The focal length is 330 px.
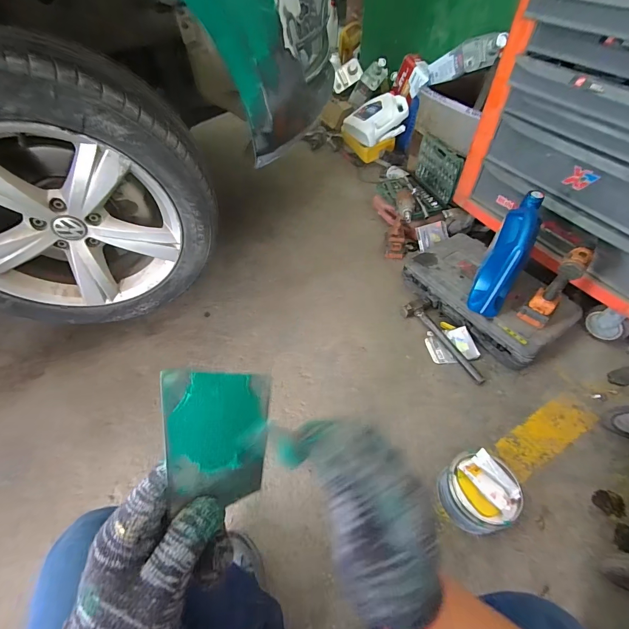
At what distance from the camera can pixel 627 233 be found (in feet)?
2.892

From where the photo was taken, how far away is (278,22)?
2.191ft

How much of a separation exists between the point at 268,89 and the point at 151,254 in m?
0.467

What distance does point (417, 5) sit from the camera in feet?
4.653

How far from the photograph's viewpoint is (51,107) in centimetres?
53.1

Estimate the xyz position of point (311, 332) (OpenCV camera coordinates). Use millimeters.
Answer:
(-9, 61, 1107)

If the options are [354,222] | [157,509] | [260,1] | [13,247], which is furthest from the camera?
[354,222]

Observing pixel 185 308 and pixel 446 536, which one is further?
pixel 185 308

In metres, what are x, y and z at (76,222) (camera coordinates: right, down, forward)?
(-0.504, -0.196, 0.707)

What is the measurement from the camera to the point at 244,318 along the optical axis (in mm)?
1129

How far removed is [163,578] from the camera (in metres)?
0.205

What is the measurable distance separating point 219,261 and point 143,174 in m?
0.626

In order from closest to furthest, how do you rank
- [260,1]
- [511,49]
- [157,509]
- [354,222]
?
[157,509] < [260,1] < [511,49] < [354,222]

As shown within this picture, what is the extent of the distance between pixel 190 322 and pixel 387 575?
1.025 meters

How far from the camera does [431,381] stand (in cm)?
100.9

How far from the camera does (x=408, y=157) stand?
1560 mm

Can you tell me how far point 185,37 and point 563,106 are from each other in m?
0.982

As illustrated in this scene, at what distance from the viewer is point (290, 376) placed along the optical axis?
0.977m

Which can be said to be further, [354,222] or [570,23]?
[354,222]

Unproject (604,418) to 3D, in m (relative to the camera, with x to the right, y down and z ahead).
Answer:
(0.760, 0.273, 0.874)

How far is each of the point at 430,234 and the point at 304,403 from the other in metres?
0.847

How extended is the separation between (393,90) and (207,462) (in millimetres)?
1947

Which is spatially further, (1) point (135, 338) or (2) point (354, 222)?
(2) point (354, 222)
